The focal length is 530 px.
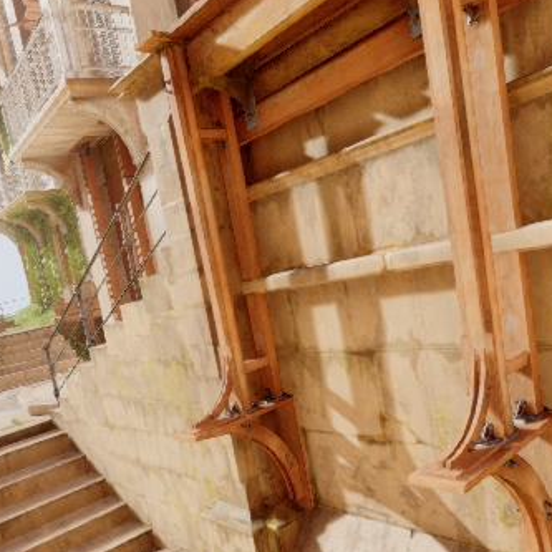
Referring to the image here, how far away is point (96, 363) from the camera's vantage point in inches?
237

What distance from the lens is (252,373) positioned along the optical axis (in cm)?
412

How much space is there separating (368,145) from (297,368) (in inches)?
63.5

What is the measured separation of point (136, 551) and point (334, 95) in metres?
5.07

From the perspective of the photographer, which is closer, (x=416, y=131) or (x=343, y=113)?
(x=416, y=131)

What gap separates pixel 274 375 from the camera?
4.06 meters

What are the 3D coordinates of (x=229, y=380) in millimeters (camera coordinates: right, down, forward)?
(-341, 760, 3770)

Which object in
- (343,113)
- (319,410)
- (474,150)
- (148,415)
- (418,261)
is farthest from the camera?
(148,415)

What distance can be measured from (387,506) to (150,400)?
268cm

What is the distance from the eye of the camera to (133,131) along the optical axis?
829cm

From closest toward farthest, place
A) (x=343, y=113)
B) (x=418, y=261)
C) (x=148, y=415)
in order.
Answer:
1. (x=418, y=261)
2. (x=343, y=113)
3. (x=148, y=415)

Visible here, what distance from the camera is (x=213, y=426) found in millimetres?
3556

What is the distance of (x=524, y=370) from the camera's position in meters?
2.87

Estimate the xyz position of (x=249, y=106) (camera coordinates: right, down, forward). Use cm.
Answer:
(-22, -114, 395)

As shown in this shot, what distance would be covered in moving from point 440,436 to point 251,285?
165 cm

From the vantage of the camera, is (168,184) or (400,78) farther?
(168,184)

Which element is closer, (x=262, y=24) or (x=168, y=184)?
(x=262, y=24)

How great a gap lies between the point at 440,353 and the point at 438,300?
313 millimetres

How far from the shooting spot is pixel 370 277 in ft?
11.6

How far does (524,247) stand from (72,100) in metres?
6.80

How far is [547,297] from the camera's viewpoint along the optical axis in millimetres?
2910

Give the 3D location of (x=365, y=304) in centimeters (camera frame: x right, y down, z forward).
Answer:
(55, 21, 359)

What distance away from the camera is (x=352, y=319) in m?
3.67
